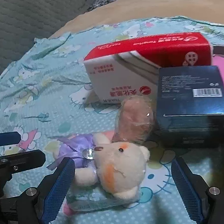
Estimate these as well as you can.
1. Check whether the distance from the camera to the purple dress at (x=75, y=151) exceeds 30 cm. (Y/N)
N
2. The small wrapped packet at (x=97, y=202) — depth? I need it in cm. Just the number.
13.4
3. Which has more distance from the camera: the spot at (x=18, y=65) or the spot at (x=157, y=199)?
spot at (x=18, y=65)
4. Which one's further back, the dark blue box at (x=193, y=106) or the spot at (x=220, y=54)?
spot at (x=220, y=54)
